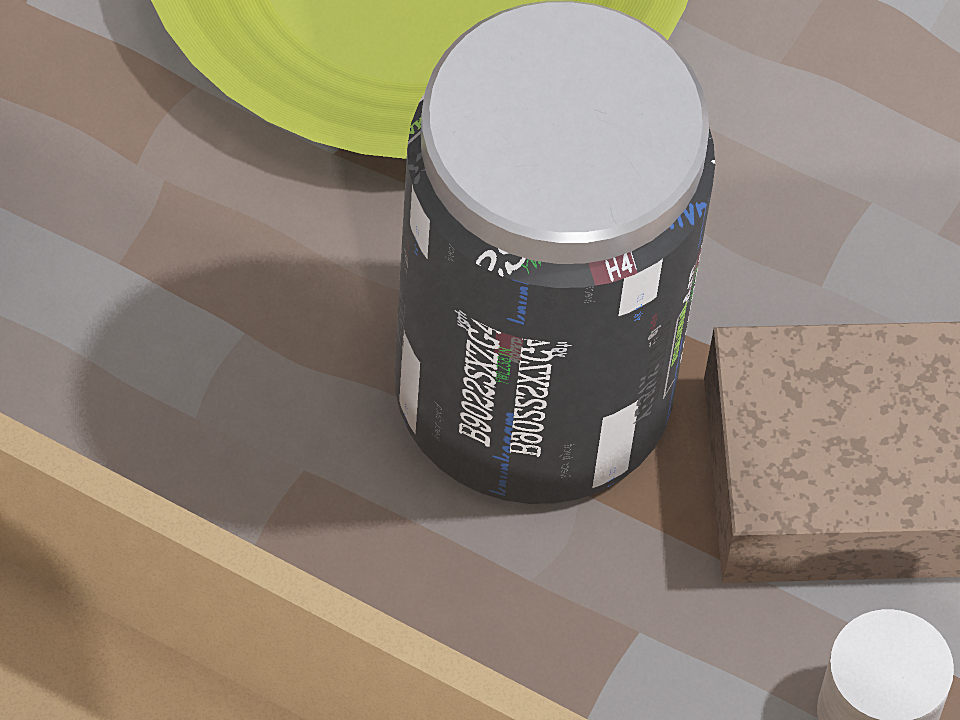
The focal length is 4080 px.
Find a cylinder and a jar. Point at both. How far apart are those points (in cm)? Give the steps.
Cylinder: at (886, 670), depth ≈ 116.1 cm
Jar: at (550, 249), depth ≈ 109.1 cm
Offset in the image plane ≈ 15.3 cm
Depth offset = 116.1 - 109.1 = 7.0 cm
Distance = √(offset in the image plane² + depth offset²) = √(15.3² + 7.0²) = 16.8 cm
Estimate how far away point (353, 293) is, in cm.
125.2
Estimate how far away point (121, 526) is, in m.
1.14
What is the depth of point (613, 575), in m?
1.21
